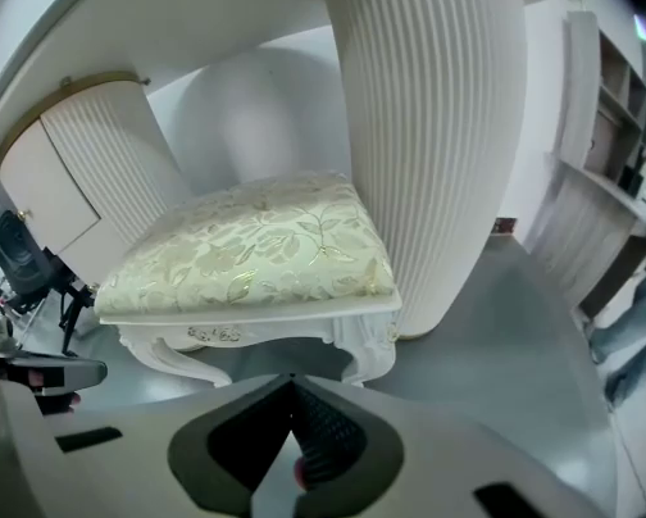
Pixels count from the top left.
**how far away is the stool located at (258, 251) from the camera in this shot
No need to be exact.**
14 cm

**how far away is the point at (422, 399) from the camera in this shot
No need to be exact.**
37 cm

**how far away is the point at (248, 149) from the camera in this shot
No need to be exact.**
60 cm

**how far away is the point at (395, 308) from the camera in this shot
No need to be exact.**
13 cm

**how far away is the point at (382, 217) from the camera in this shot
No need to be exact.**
35 cm

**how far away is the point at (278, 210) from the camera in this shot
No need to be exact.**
18 cm

